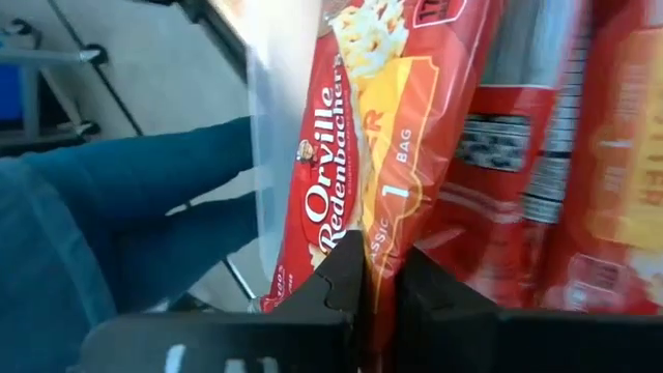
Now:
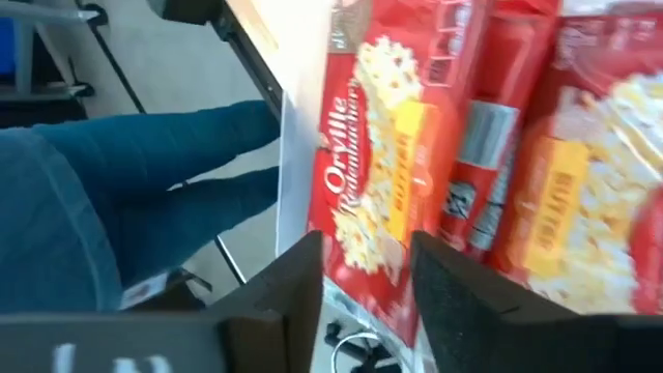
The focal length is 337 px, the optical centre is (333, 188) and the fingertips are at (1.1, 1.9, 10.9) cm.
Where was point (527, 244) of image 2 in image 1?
[624, 204]
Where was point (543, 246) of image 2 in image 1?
[653, 202]
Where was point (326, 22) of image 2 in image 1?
out of view
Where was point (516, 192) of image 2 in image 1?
[591, 129]
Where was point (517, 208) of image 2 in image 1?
[597, 153]
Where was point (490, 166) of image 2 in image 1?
[547, 85]
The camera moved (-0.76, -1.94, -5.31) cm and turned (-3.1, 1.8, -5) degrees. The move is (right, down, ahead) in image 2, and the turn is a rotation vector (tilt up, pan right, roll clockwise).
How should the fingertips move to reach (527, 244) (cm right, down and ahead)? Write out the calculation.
Match in image 1: (624, 204)
Lens distortion: small
Corrected for the turn = (624, 204) rotated by (3.1, -1.8, 5) degrees = (604, 210)
Parallax in x = 604 - 527 = 77 px
Pixels from centre = 604 - 333 = 271 px
Depth = (focal length * move right - pixels from centre * move ahead) / parallax = (337 * (-0.76) - 271 * (-5.31)) / 77 = (-256.12 - (-1439.01)) / 77 = 1182.89 / 77 = 15.4 cm
Right of the camera = (x - centre x) * depth / focal length = (527 - 333) * 15.4 / 337 = 8.9 cm
Down from the camera = (y - centre y) * depth / focal length = (244 - 188) * 15.4 / 337 = 2.6 cm
From the fingertips = (right, down, depth) - fingertips = (8.9, 2.6, 15.4) - (1.1, 1.9, 10.9) = (7.8, 0.7, 4.5) cm
Between the fingers? no
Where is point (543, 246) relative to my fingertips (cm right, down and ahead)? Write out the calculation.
Match in image 1: (653, 202)
Lens distortion: small
Corrected for the turn = (653, 202) rotated by (3.1, -1.8, 5) degrees = (631, 210)
Parallax in x = 631 - 543 = 88 px
Pixels from centre = 631 - 333 = 298 px
Depth = (focal length * move right - pixels from centre * move ahead) / parallax = (337 * (-0.76) - 298 * (-5.31)) / 88 = (-256.12 - (-1582.38)) / 88 = 1326.26 / 88 = 15.1 cm
Right of the camera: about 9.6 cm
Down from the camera: about 2.6 cm
From the fingertips = (right, down, depth) - fingertips = (9.6, 2.6, 15.1) - (1.1, 1.9, 10.9) = (8.5, 0.7, 4.2) cm
Between the fingers? no
